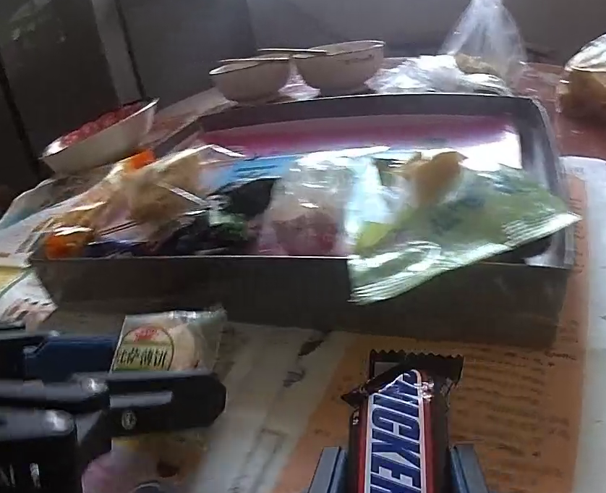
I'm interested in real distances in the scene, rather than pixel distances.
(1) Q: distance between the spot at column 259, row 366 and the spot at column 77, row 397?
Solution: 9.7 centimeters
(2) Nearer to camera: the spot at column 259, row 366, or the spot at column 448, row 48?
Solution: the spot at column 259, row 366
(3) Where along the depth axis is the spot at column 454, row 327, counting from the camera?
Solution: 16.4 centimeters
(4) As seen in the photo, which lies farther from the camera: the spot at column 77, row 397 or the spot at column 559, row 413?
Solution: the spot at column 559, row 413
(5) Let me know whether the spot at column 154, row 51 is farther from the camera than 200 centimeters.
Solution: no
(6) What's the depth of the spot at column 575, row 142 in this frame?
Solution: 32.2 centimeters
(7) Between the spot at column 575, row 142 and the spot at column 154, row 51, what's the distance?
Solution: 101.2 centimeters
